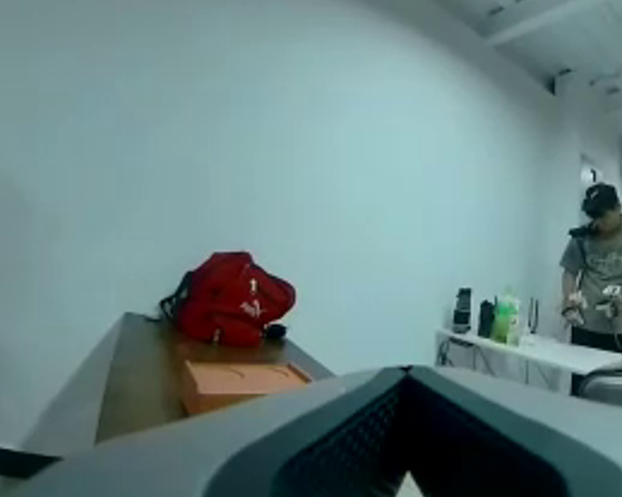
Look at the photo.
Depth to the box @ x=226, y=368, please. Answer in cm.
About 78.6 centimeters.

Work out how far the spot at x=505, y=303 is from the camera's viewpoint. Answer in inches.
About 64.2 inches.

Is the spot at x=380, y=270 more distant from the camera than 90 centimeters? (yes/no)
Yes.

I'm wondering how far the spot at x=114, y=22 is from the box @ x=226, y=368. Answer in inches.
About 52.2 inches.

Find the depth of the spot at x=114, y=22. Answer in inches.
About 47.6 inches.

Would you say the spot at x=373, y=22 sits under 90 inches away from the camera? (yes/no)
Yes.

